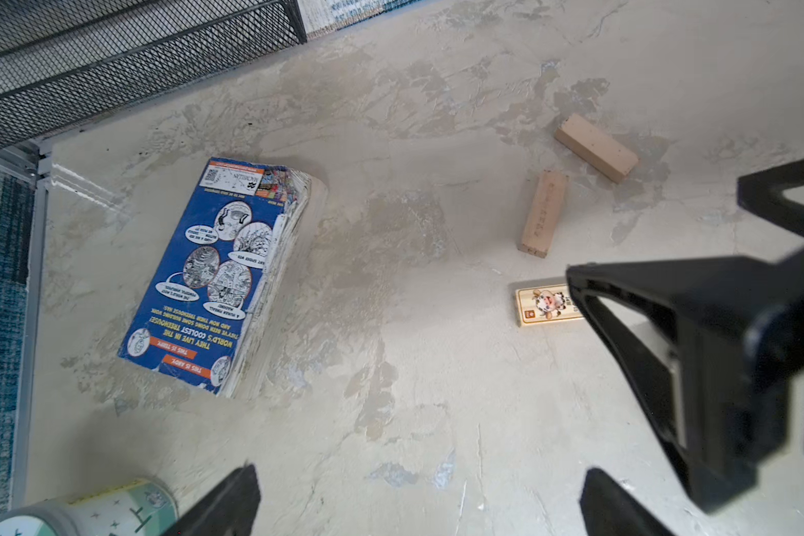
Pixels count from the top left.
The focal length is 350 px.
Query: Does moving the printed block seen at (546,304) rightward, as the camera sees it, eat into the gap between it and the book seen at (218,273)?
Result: no
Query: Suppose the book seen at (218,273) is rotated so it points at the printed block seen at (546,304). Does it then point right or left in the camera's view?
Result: right
